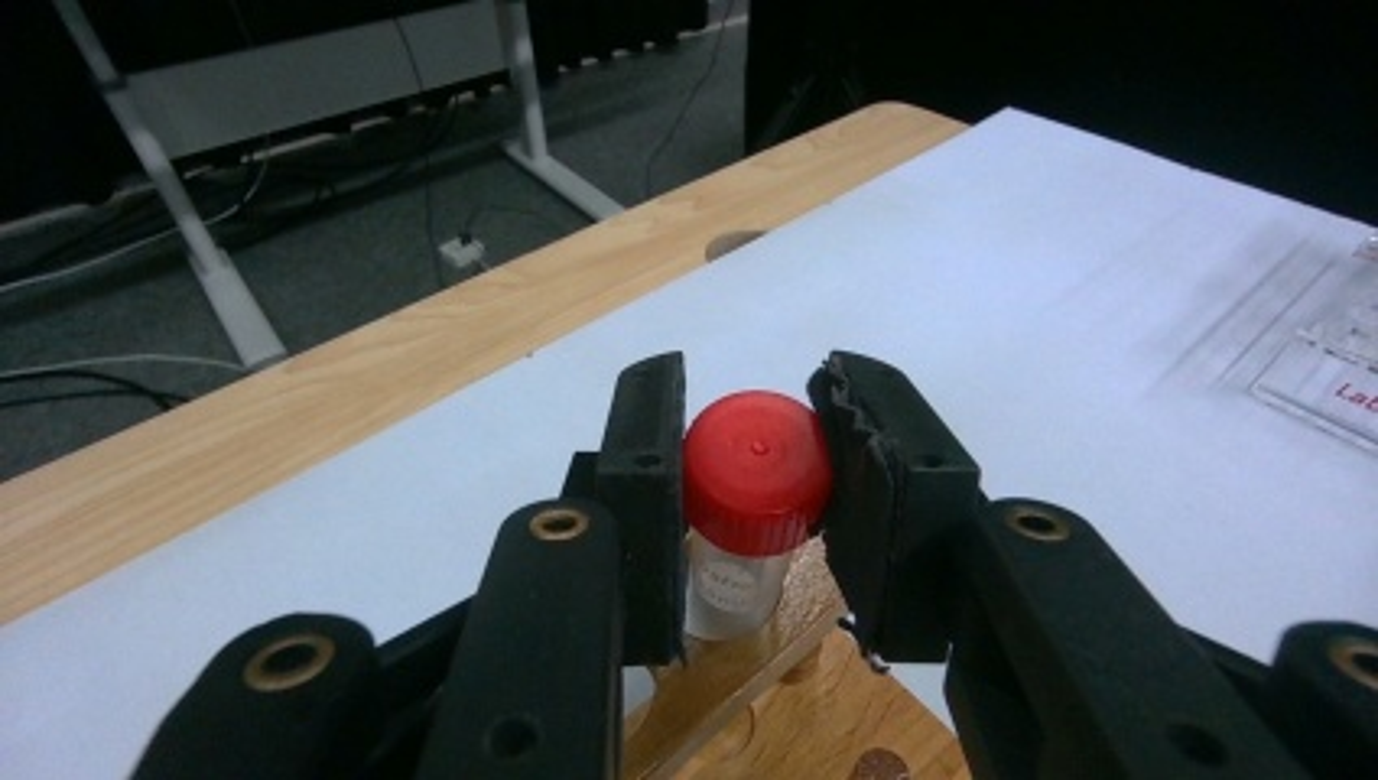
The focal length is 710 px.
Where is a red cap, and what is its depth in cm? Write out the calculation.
Location: (758, 469)
Endpoints: (757, 391), (757, 554)
Span in the image = 554 − 391 = 163 px
Real span ≈ 2.0 cm
Depth = focal length × real span ÷ span in the image = 710 × 2.0 ÷ 163 = 8.7 cm
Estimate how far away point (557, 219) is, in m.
1.57
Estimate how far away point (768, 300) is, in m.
0.34
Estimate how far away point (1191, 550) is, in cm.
23.5
